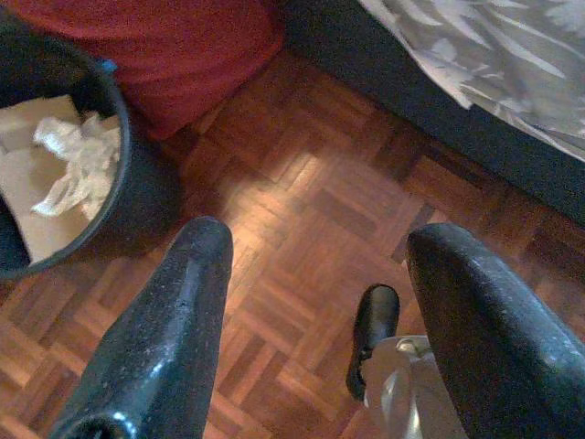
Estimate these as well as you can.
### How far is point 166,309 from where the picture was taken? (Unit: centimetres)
about 6.3 cm

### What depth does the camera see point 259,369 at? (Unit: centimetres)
about 66.0 cm

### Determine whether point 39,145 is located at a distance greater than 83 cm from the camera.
no

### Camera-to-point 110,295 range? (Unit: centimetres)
about 69.1 cm

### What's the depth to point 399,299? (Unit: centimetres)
about 65.8 cm

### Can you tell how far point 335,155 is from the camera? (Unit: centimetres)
about 69.3 cm

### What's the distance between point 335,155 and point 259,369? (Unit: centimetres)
about 41.3 cm

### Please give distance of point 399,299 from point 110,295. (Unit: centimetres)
about 53.5 cm

